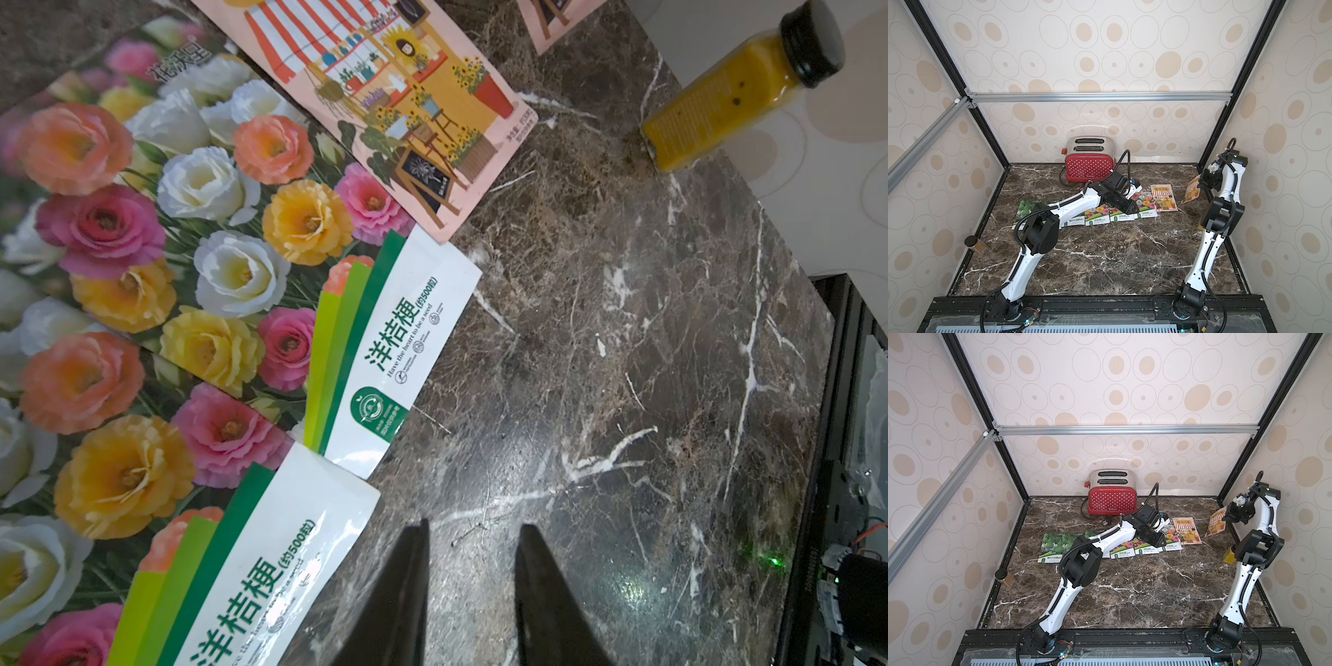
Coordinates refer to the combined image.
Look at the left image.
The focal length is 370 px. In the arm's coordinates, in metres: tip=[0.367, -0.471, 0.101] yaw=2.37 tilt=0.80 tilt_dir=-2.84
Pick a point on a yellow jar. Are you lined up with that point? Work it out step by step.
Yellow jar: pixel (720, 100)
Spot straight below the gripper: (387, 489)
Error right in the image ≈ 0.193 m
Error up in the image ≈ 0.219 m
Image right, in the arm's axes = (cos(yaw), sin(yaw)) = (cos(2.37), sin(2.37)) = (-0.717, 0.697)
Image up, in the arm's axes = (-sin(yaw), cos(yaw)) = (-0.697, -0.717)
Move = error right × image right + error up × image up = 0.193 × (-0.717, 0.697) + 0.219 × (-0.697, -0.717) = (-0.291, -0.023) m
Target = tip + move = (0.367, -0.471) + (-0.291, -0.023) = (0.076, -0.494) m
Distance to move = √((-0.291)² + (-0.023)²) = 0.292 m
Lined up (within 0.02 m)? 0.292 ≥ 0.02, so no
